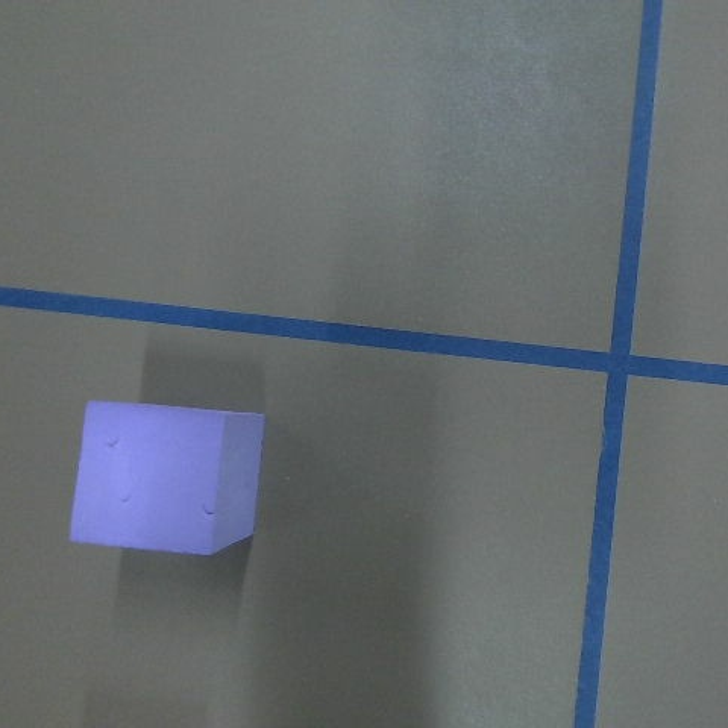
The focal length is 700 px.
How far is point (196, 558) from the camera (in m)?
0.352
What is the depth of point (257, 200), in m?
0.368
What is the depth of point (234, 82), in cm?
37.4
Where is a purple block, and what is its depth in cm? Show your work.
Pixel: (166, 473)
Edge pixels: (79, 470), (257, 486)
Size in pixels = sqrt((257 - 79)^2 + (486 - 470)^2) = 179 px
Actual size ≈ 8.0 cm
Distance = focal length * actual size / size in pixels = 700 * 8.0 / 179 = 31.3 cm
